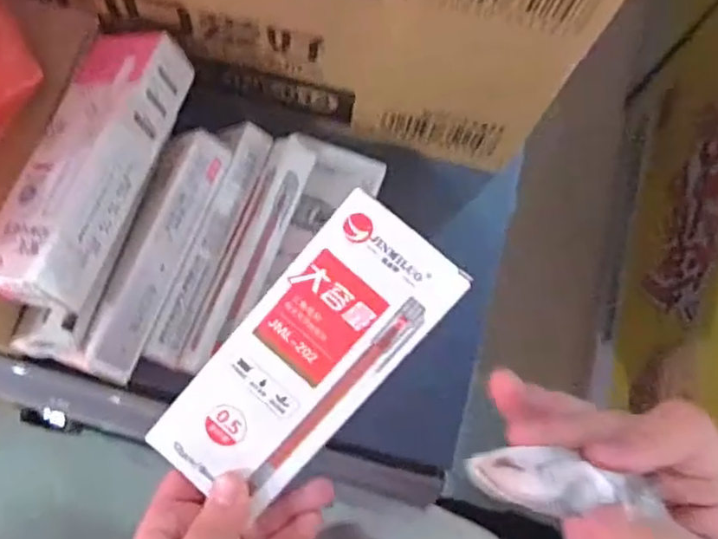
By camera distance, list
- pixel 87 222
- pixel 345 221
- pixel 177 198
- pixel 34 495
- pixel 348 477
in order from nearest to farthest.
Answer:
pixel 345 221, pixel 87 222, pixel 177 198, pixel 348 477, pixel 34 495

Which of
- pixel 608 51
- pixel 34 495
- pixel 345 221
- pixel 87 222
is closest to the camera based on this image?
pixel 345 221

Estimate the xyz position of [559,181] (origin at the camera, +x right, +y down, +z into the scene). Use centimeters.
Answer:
(51.6, -22.8, 183.2)

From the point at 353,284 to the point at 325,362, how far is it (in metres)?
0.035

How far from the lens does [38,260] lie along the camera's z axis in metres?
0.303

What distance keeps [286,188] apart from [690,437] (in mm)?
240

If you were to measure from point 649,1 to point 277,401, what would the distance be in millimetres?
1575

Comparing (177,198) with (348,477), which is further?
(348,477)

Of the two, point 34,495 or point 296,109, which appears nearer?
point 296,109

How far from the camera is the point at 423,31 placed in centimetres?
33.7

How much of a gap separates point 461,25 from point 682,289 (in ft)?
3.244

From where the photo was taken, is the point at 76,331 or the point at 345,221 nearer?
the point at 345,221

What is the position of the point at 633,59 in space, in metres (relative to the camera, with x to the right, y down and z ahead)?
(0.622, -0.482, 1.630)

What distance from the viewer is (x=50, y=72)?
361mm

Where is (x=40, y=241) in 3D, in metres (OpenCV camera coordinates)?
(-0.155, -0.013, 0.308)

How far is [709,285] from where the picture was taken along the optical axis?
1.102 meters

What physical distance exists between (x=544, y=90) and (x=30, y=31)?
28.6 centimetres

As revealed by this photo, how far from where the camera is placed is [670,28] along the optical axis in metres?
1.540

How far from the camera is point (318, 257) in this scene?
0.277 meters

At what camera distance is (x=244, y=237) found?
1.254ft

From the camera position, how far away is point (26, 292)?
301 millimetres

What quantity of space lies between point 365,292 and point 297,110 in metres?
0.204

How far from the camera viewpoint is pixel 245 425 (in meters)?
0.284
